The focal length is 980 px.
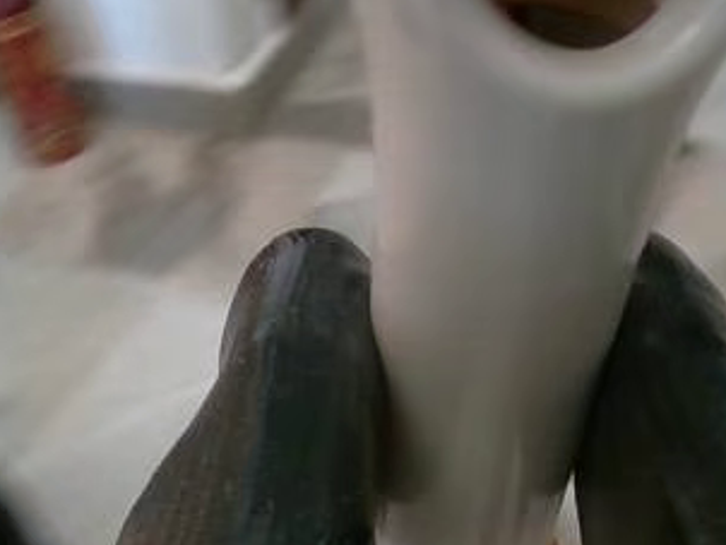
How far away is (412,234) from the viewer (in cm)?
7.0

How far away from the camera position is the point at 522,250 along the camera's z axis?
67mm

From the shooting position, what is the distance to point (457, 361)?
7.6cm

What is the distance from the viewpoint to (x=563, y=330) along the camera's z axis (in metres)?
0.074

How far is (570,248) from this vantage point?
0.068 m

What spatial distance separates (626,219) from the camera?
0.069m

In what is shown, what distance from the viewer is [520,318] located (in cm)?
7.2

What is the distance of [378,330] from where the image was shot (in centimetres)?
8.0
